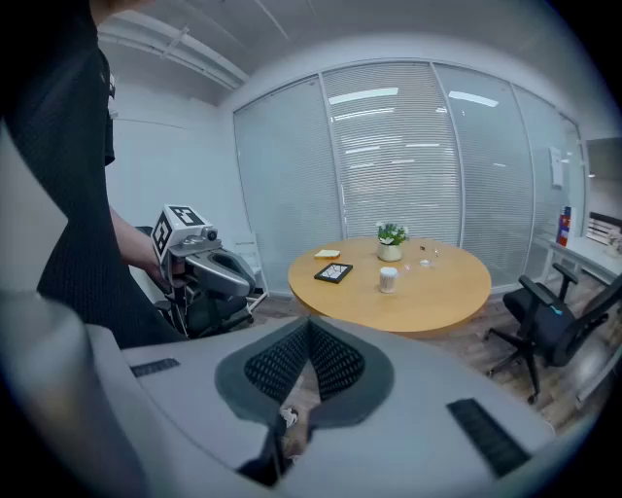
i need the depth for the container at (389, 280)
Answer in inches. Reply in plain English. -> 16.7 inches.
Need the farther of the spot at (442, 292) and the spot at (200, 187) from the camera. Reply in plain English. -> The spot at (200, 187) is the more distant one.
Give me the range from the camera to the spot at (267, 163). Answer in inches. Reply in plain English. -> 54.2 inches.
